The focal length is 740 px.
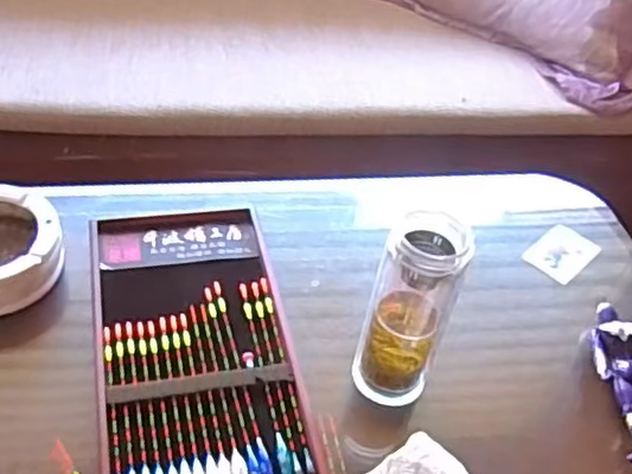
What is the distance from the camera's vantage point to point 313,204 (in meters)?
0.882

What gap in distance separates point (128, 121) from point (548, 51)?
754 millimetres

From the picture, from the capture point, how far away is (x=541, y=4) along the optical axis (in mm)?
1355

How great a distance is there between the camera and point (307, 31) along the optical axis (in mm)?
1403

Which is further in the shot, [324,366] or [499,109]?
[499,109]

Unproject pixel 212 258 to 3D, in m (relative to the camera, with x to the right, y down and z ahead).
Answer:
(-0.111, 0.024, 0.789)

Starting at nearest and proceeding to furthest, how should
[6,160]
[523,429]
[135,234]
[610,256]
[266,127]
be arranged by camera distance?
[523,429] → [135,234] → [610,256] → [266,127] → [6,160]

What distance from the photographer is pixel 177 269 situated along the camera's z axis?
77.0 cm

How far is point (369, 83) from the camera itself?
4.181 feet

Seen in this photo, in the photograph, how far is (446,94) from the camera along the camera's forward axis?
4.186ft

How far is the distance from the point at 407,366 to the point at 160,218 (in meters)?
0.331

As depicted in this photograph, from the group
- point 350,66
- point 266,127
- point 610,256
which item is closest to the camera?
point 610,256

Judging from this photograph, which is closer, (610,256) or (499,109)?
(610,256)

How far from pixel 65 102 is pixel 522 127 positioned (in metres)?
0.753

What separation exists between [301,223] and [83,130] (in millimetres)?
491

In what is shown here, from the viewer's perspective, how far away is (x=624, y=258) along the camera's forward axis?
0.877 m

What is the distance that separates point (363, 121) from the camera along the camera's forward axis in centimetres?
122.9

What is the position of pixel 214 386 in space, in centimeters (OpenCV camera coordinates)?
(-9.3, 13.6, 66.3)

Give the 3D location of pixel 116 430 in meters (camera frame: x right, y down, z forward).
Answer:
(-0.170, 0.166, 0.621)

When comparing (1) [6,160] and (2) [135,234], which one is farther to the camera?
(1) [6,160]

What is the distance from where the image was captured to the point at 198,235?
2.655ft

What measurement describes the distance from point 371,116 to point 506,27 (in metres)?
0.383

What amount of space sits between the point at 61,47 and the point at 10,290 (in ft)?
2.255
